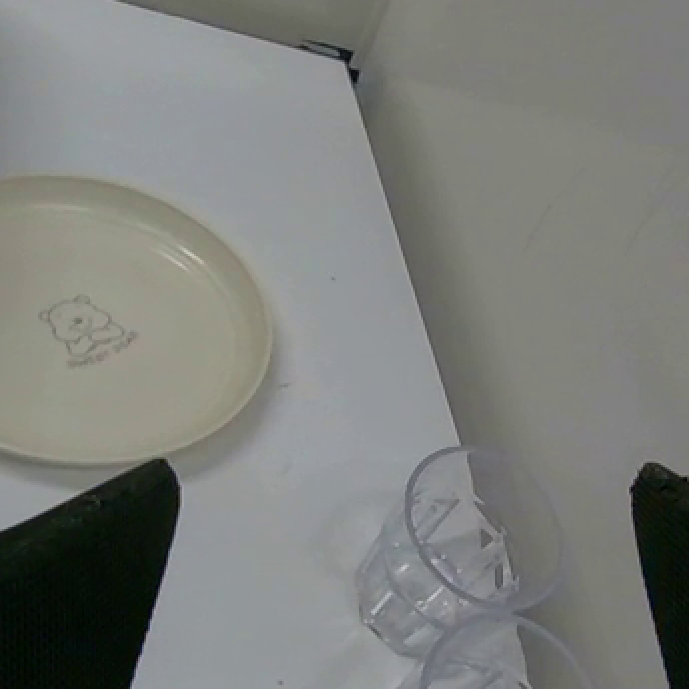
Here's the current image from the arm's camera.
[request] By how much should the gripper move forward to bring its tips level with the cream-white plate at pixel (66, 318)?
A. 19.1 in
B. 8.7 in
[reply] B
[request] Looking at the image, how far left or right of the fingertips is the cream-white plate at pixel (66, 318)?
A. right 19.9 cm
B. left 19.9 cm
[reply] B
